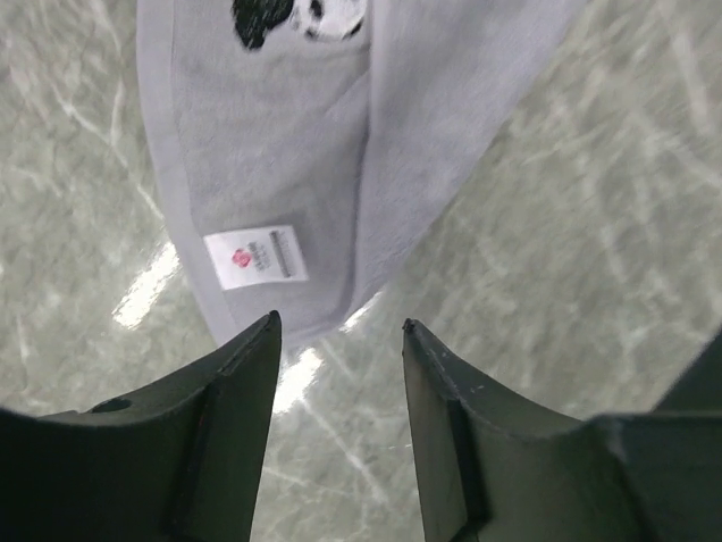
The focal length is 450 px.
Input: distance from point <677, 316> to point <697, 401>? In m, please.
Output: approx 0.066m
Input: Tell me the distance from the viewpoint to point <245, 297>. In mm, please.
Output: Estimated at 235mm.
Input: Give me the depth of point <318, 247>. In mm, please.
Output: Looks like 237mm.
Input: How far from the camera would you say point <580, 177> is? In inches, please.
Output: About 10.0in from the camera.
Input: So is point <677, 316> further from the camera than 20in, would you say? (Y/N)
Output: N
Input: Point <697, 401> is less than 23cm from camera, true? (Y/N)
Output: N
